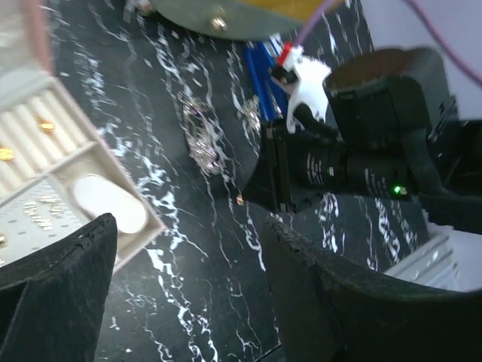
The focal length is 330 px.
<question>Must the jaws be moved left so they line up with the white oval cushion at [102, 197]?
[A] No
[B] Yes</question>
<answer>[B] Yes</answer>
<question>How far am I from the tiny gold stud earring at [47, 124], measured at the fingertips?
[A] 418 millimeters
[B] 1951 millimeters
[C] 904 millimeters
[D] 194 millimeters</question>
<answer>[D] 194 millimeters</answer>
<question>What's the approach-axis offset to the white oval cushion at [102, 197] from the fingertips?
[A] 90 millimeters
[B] 49 millimeters</question>
<answer>[A] 90 millimeters</answer>
